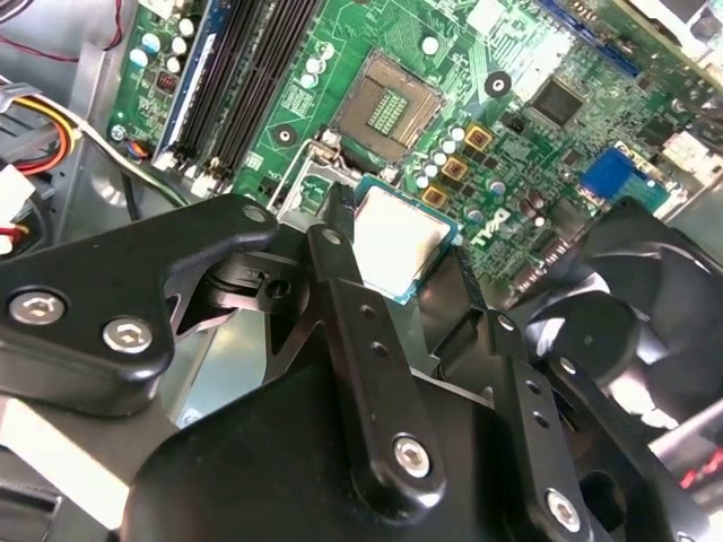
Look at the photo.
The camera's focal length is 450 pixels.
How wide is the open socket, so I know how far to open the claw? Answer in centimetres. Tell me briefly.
About 3.9 cm, judging by the image.
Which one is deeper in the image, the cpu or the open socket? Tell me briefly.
The open socket is more distant.
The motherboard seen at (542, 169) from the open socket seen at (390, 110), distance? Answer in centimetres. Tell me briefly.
Roughly 8.6 cm.
